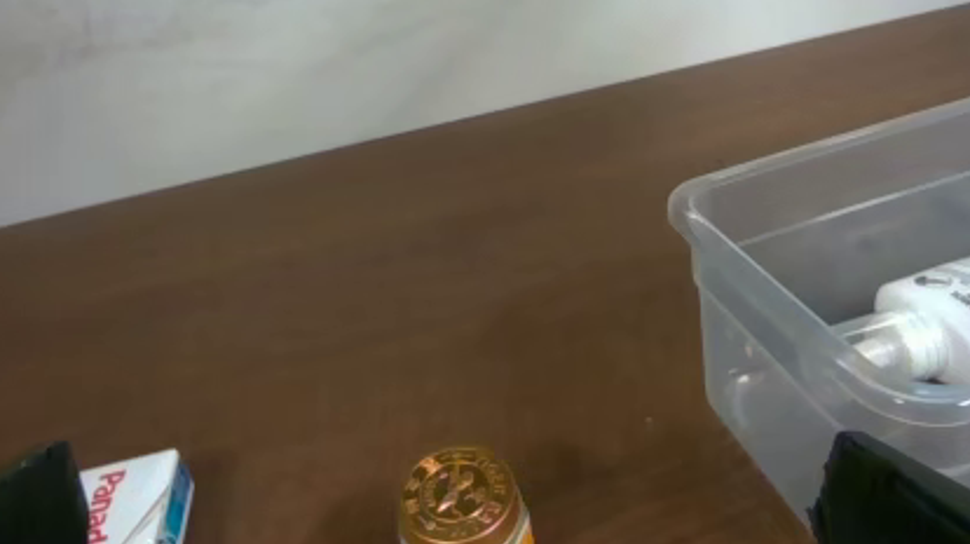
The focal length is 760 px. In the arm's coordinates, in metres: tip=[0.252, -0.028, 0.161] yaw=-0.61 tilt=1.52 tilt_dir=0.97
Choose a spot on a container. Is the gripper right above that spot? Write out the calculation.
Container: at (465, 514)
Spot straight below the gripper: below the image
Offset right in the image ≈ -0.017 m
Offset up in the image ≈ 0.093 m
Image right, in the arm's axes = (cos(yaw), sin(yaw)) = (cos(-0.61), sin(-0.61)) = (0.820, -0.573)
Image up, in the arm's axes = (-sin(yaw), cos(yaw)) = (0.573, 0.820)
Move = offset right * image right + offset up * image up = -0.017 * (0.820, -0.573) + 0.093 * (0.573, 0.820) = (0.039, 0.086) m
Goal = tip + move = (0.252, -0.028) + (0.039, 0.086) = (0.291, 0.058) m
Distance to move = sqrt(0.039^2 + 0.086^2) = 0.094 m
Lined up (within 0.02 m)? 0.094 >= 0.02, so no
